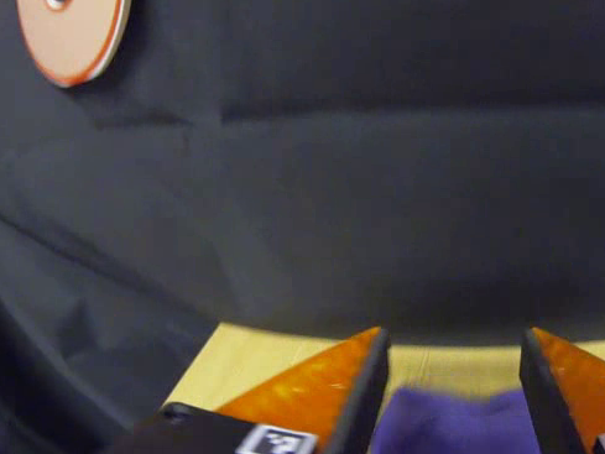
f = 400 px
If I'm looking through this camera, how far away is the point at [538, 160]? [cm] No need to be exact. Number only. 18
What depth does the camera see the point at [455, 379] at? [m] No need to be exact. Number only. 0.40
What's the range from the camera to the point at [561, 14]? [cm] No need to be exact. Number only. 12
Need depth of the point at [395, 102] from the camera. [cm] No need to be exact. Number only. 19
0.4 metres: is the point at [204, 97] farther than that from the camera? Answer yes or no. no
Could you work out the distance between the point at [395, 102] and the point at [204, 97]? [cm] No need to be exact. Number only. 13
